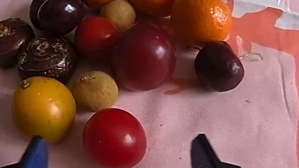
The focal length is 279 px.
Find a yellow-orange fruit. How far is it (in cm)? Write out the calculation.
Pixel: (43, 108)
Opposite edges: (12, 102), (75, 116)
Apparent span = sqrt((75 - 12)**2 + (116 - 102)**2) = 65 px
Physical span ~ 3.4 cm
Depth = focal length * physical span / apparent span = 279 * 3.4 / 65 = 14.6 cm
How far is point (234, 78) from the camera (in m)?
0.15
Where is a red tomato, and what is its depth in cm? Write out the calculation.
Pixel: (114, 138)
Opposite edges: (84, 127), (146, 150)
Apparent span = sqrt((146 - 84)**2 + (150 - 127)**2) = 66 px
Physical span ~ 3.2 cm
Depth = focal length * physical span / apparent span = 279 * 3.2 / 66 = 13.5 cm
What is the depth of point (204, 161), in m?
0.10
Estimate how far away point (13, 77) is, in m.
0.19
